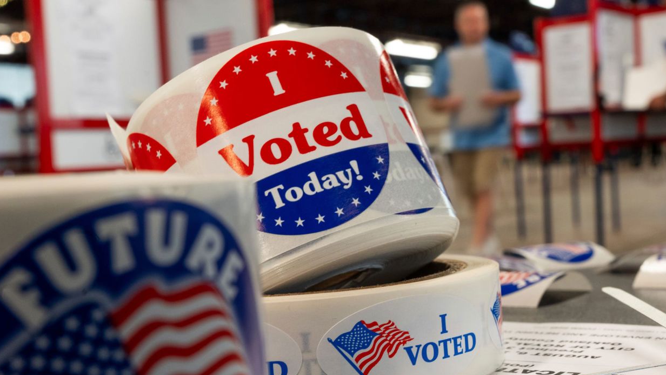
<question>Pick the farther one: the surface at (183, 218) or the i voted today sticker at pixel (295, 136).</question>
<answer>My answer is the i voted today sticker at pixel (295, 136).</answer>
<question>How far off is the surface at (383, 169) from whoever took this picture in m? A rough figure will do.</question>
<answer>Approximately 0.31 m.</answer>
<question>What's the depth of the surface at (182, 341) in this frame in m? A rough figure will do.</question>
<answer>Roughly 0.25 m from the viewpoint.</answer>
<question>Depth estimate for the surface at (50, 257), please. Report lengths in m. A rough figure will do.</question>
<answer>Estimated at 0.25 m.</answer>
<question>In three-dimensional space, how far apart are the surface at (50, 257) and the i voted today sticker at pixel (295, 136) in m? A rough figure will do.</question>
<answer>My estimate is 0.08 m.</answer>
